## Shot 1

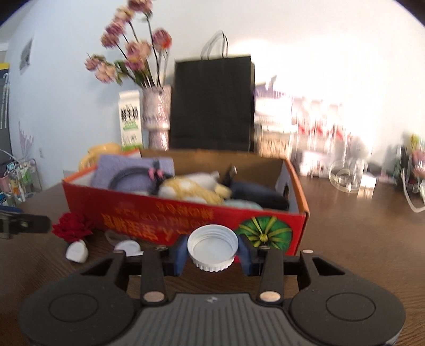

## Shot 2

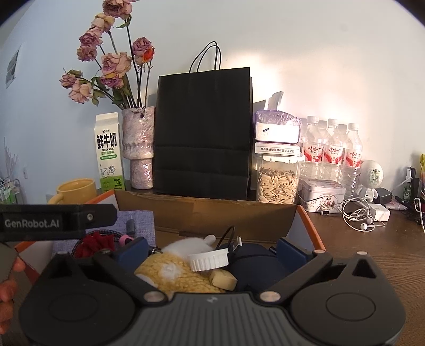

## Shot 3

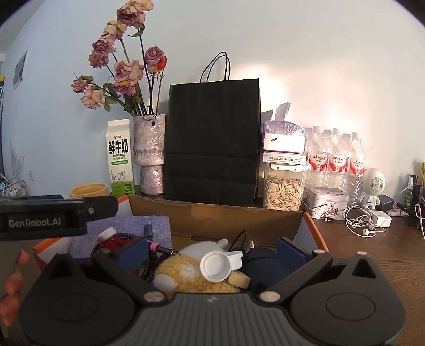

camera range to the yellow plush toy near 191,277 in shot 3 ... 18 centimeters.
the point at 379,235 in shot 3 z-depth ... 33 centimeters.
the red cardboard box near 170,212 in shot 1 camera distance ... 19 centimeters.
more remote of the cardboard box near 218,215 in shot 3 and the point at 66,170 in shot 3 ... The point at 66,170 in shot 3.
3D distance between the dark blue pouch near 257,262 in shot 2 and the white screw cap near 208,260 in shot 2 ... 5 centimeters.
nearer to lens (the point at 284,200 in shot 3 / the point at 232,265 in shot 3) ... The point at 232,265 in shot 3.
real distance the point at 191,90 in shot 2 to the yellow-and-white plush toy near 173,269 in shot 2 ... 43 centimeters.
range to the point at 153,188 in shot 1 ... 29 centimeters.
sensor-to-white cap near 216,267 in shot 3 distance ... 18 centimeters.
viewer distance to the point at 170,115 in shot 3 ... 50 centimeters.
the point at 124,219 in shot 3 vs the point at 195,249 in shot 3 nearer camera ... The point at 195,249 in shot 3.
